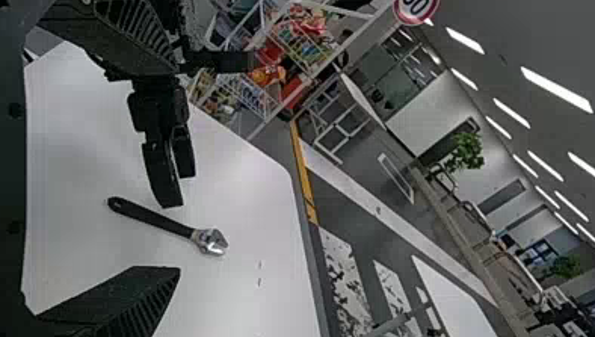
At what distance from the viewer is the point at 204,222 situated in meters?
0.566

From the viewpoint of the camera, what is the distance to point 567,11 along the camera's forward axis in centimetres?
309.6

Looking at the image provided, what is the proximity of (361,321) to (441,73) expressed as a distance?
19.839 feet

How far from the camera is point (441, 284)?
134.6 centimetres

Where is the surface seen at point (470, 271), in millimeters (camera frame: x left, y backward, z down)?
(-3054, -5729, 1816)

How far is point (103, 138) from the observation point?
523 millimetres

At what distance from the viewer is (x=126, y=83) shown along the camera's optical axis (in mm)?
664

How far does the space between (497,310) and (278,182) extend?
5.920m

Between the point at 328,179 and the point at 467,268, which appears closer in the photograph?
the point at 328,179

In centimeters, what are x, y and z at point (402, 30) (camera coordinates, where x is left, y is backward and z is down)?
(-210.5, -652.2, -276.0)

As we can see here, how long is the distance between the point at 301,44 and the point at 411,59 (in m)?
6.158

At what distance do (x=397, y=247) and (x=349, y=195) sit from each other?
2.647 ft

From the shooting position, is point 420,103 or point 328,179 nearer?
point 328,179

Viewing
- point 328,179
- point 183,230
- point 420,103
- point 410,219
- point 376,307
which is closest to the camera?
point 183,230

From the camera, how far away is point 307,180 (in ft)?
9.904

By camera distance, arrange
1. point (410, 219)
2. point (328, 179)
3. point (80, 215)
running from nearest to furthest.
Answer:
point (80, 215)
point (328, 179)
point (410, 219)

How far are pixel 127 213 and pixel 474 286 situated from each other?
19.602 feet

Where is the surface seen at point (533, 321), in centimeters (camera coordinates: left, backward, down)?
(-410.3, -560.4, 265.2)

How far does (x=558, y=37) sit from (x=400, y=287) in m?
3.164

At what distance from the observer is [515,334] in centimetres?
501.1

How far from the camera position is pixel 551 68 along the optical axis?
4.022 m

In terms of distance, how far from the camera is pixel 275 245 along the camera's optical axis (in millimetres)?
673

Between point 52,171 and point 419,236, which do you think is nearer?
point 52,171
